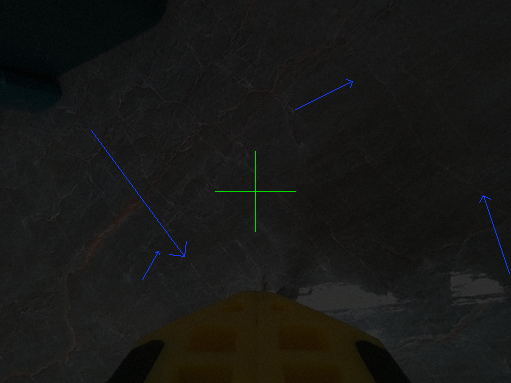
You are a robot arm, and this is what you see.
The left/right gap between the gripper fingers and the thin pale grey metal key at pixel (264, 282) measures 2 millimetres to the right.
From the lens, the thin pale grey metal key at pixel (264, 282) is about 130 millimetres away.
